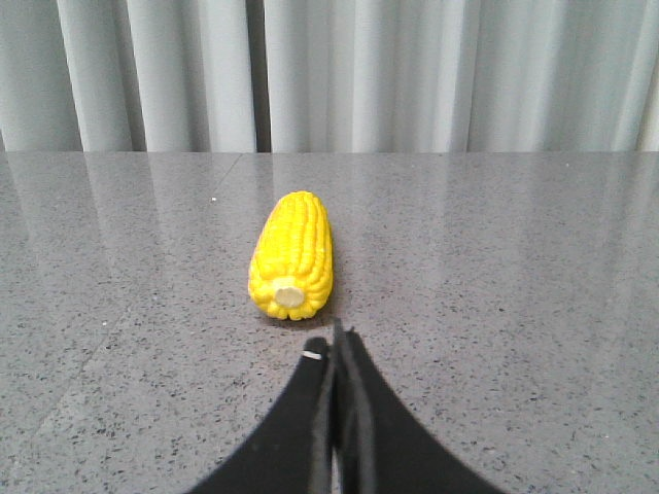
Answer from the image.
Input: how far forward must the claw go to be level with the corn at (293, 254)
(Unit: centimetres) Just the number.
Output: 17.4
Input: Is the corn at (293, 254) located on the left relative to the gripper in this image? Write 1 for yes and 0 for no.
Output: 1
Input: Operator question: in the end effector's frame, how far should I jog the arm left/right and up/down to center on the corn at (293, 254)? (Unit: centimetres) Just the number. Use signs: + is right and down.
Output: -2.3, 4.3
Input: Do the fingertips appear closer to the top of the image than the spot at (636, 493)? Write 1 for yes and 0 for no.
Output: 1
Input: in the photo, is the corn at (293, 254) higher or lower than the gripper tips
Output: higher
